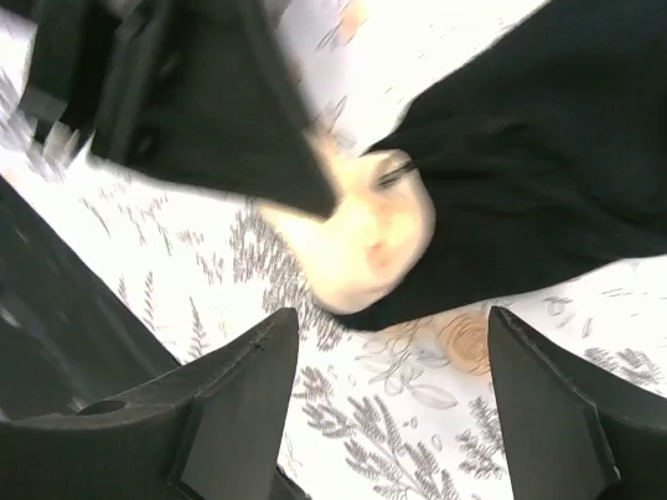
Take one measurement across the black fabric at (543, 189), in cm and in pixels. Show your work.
Real span ~ 10.0 cm
Edge pixels: (503, 36), (567, 279)
Span in the image = sqrt((567 - 503)**2 + (279 - 36)**2) = 251 px
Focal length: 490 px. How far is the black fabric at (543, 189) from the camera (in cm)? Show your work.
Depth = focal length * real span / span in the image = 490 * 10.0 / 251 = 19.5 cm
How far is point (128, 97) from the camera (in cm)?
14.0
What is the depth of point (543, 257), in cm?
19.4
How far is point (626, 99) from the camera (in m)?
0.181
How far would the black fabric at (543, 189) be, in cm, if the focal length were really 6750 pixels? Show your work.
Depth = focal length * real span / span in the image = 6750 * 10.0 / 251 = 268.9 cm
